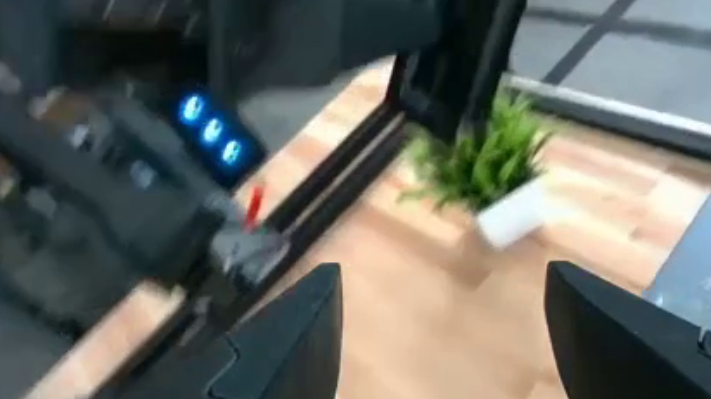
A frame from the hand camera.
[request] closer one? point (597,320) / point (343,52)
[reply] Should be point (597,320).
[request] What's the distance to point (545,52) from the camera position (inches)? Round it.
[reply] I'd estimate 79 inches.
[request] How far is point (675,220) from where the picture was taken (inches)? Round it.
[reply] Roughly 18 inches.
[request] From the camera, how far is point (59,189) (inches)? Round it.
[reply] About 20 inches from the camera.
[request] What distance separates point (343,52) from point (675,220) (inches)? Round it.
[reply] Approximately 15 inches.
